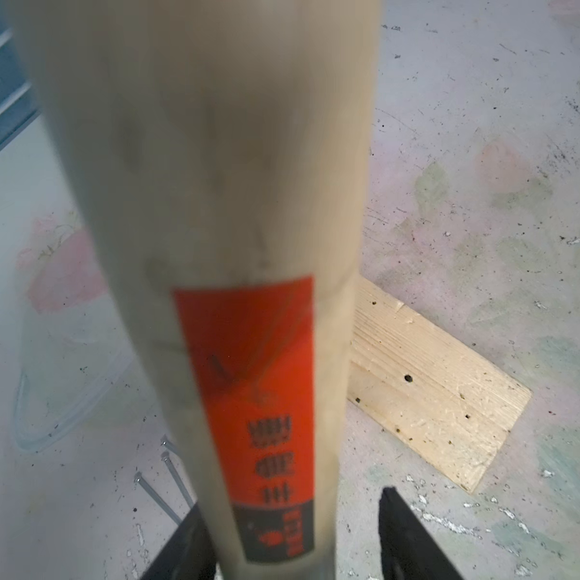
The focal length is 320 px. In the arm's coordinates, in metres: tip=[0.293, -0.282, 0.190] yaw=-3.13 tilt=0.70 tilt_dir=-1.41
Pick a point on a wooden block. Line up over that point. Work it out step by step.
Wooden block: pixel (429, 389)
Going straight down, the gripper lands at: (324, 427)
Error right in the picture: about 0.075 m
Error up in the picture: about 0.028 m
Picture right, in the arm's axes = (cos(yaw), sin(yaw)) = (cos(-3.13), sin(-3.13)) = (-1.000, -0.012)
Picture up, in the arm's axes = (-sin(yaw), cos(yaw)) = (0.012, -1.000)
Move = error right * picture right + error up * picture up = 0.075 * (-1.000, -0.012) + 0.028 * (0.012, -1.000) = (-0.075, -0.029) m
Goal = tip + move = (0.293, -0.282) + (-0.075, -0.029) = (0.218, -0.311) m
Length of the move = sqrt((-0.075)^2 + (-0.029)^2) = 0.080 m
Lined up already (within 0.02 m)? 0.080 >= 0.02, so no
